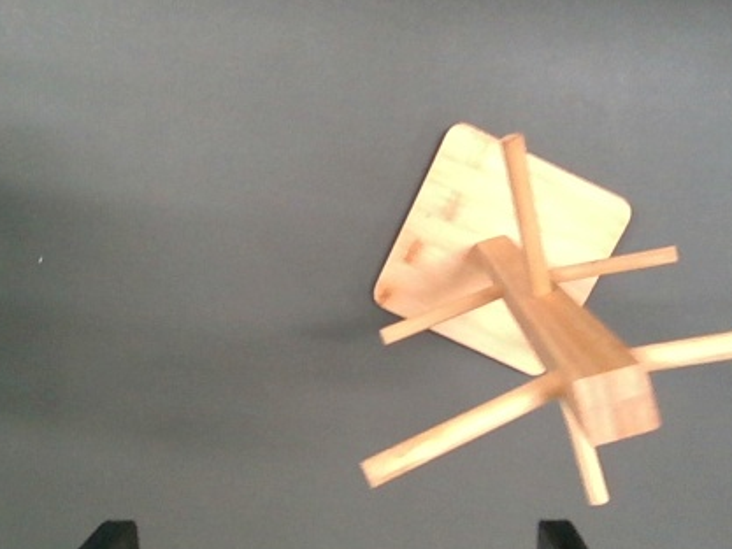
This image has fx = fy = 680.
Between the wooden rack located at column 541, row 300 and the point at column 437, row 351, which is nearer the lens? The wooden rack located at column 541, row 300.
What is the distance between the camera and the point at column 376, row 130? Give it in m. 0.549 m.
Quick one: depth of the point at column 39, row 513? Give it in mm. 625 mm.
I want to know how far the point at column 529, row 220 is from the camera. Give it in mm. 314 mm.
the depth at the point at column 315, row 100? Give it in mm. 548 mm.
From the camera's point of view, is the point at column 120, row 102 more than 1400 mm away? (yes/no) No.
